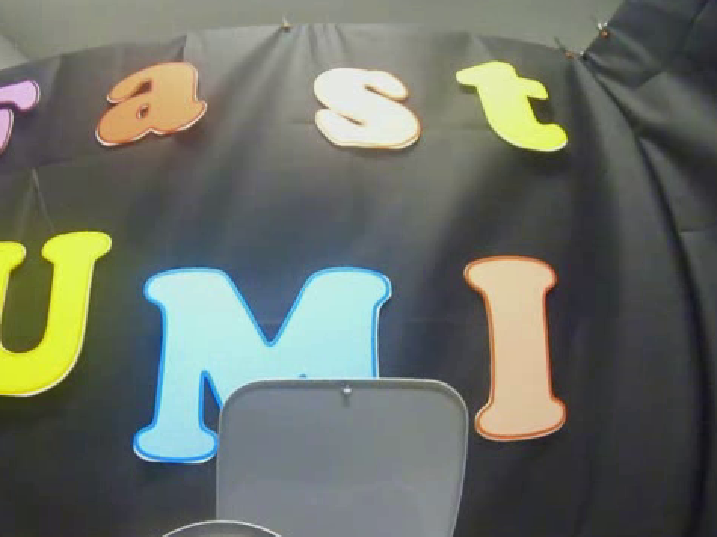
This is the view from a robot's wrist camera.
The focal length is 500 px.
Q: In this image, is the raised lid @ 340,469 over 26 inches away from the camera?
1. No 2. Yes
A: 1
Q: For this image, is the surface at 571,233 less than 44 inches away from the camera?
1. Yes 2. No
A: 1
Q: Tell me how far into the scene the surface at 109,216 sits, measured from the camera.
1. 42.2 inches 2. 27.3 inches
A: 2
Q: Relative to the surface at 494,328, how far back does the surface at 292,2 sit?
1. 22.2 inches 2. 11.0 inches 3. 44.7 inches
A: 1
Q: What is the direct line distance between the surface at 494,328 and the raised lid @ 340,469?
1. 7.8 inches 2. 16.9 inches
A: 2
